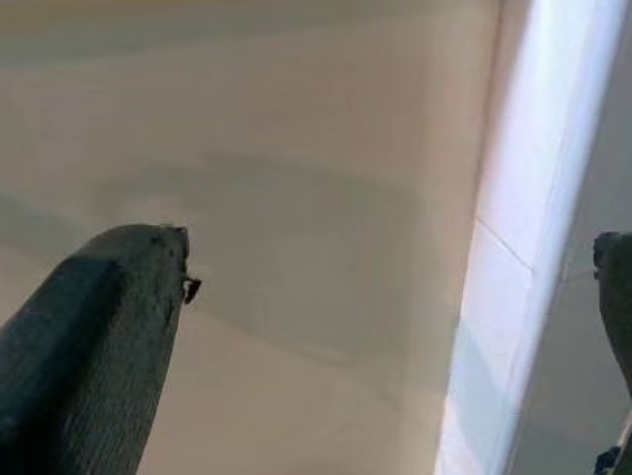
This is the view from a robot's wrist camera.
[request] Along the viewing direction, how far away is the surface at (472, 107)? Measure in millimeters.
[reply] Roughly 357 mm from the viewpoint.
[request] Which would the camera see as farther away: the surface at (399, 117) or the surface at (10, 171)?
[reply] The surface at (399, 117), I'd say.
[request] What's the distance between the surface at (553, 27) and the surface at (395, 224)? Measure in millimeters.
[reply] Somewhere around 155 mm.
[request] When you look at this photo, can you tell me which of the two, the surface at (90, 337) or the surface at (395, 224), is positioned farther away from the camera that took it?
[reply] I'd go with the surface at (395, 224).
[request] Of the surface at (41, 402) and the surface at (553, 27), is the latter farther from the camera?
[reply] yes
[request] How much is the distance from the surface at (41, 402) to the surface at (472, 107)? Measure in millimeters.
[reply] The distance is about 331 mm.
